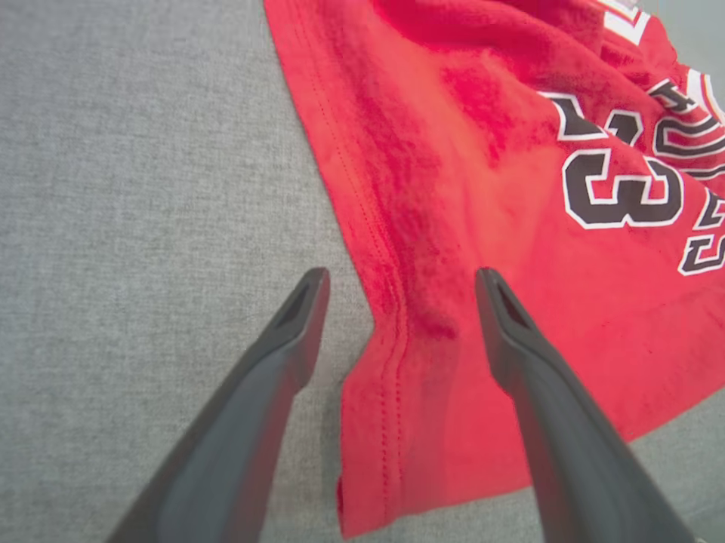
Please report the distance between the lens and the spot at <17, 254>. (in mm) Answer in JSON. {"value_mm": 131}
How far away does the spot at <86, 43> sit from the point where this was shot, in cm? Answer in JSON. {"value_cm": 15.8}
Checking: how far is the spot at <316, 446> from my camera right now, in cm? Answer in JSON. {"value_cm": 14.3}
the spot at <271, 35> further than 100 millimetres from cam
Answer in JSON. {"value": true}
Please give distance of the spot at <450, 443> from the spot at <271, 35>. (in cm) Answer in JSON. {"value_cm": 20.8}
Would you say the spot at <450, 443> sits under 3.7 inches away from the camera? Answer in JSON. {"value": false}
